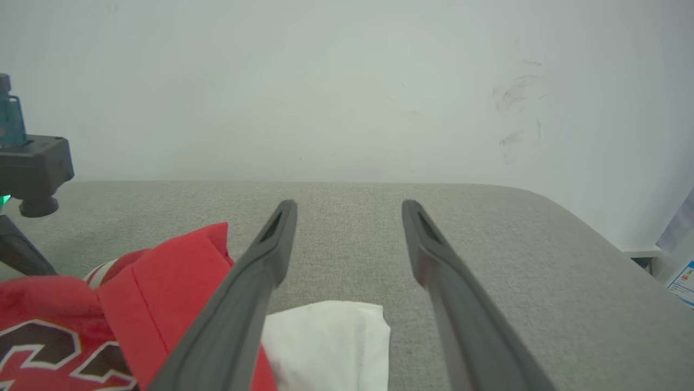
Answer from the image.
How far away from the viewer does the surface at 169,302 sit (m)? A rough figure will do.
0.14 m.
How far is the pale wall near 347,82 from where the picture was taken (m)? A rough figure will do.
The pale wall near 347,82 sits about 0.50 m away.
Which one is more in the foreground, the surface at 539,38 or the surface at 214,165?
The surface at 539,38 is in front.
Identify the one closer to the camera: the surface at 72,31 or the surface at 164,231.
The closer one is the surface at 164,231.
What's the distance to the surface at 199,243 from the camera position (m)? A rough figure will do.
0.17 m or so.
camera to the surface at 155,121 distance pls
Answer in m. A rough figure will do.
0.54 m or so.
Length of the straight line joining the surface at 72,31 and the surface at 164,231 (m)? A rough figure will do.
It's about 0.49 m.
